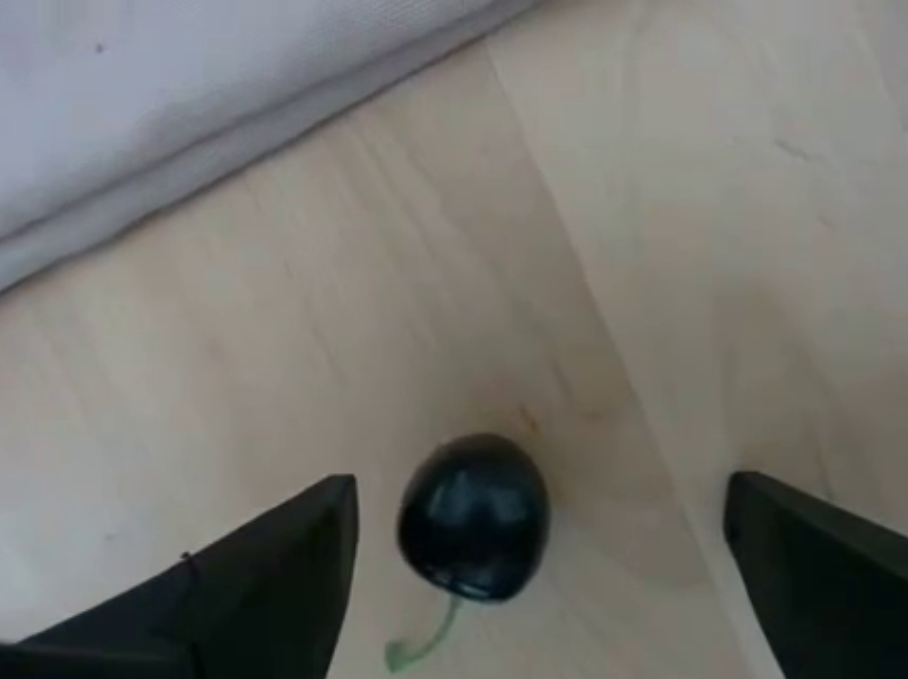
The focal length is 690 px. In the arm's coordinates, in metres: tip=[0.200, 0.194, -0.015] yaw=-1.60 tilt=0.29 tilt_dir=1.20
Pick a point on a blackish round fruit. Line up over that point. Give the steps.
Blackish round fruit: pixel (475, 517)
Going straight down, the gripper lands at: (543, 500)
Offset right in the image ≈ -0.007 m
Offset up in the image ≈ 0.003 m
Image right, in the arm's axes = (cos(yaw), sin(yaw)) = (cos(-1.60), sin(-1.60)) = (-0.029, -1.000)
Image up, in the arm's axes = (-sin(yaw), cos(yaw)) = (1.000, -0.029)
Move = offset right × image right + offset up × image up = -0.007 × (-0.029, -1.000) + 0.003 × (1.000, -0.029) = (0.003, 0.007) m
Target = tip + move = (0.200, 0.194) + (0.003, 0.007) = (0.203, 0.201) m
Distance to move = √(0.003² + 0.007²) = 0.008 m
Lined up already (within 0.02 m)? 0.008 < 0.02, so yes
